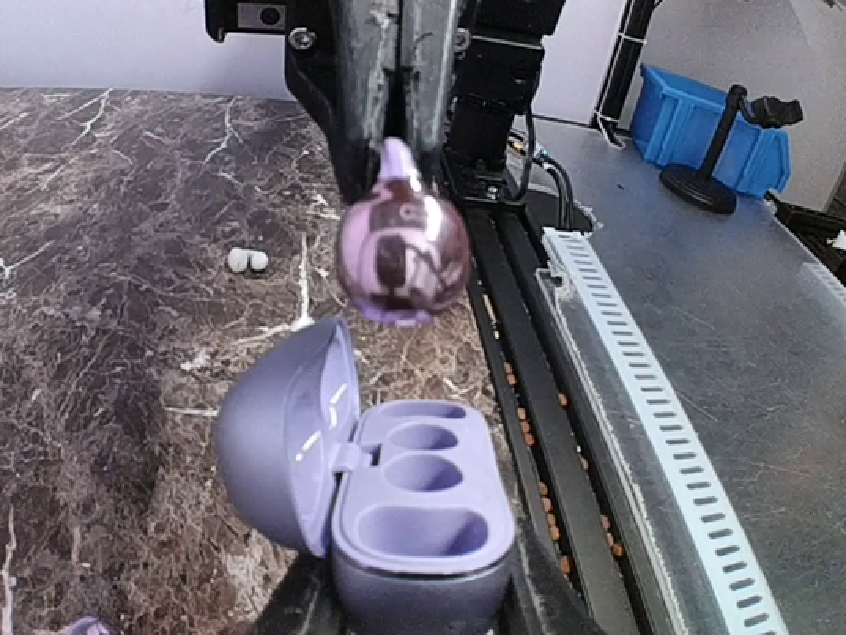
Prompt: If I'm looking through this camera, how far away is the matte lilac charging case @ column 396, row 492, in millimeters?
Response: About 76 millimeters

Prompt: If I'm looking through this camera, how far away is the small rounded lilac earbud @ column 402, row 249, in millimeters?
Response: About 66 millimeters

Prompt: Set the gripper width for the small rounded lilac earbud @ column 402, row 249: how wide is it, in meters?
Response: About 0.017 meters

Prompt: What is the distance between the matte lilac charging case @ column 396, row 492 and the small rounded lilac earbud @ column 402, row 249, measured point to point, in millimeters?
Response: About 37 millimeters

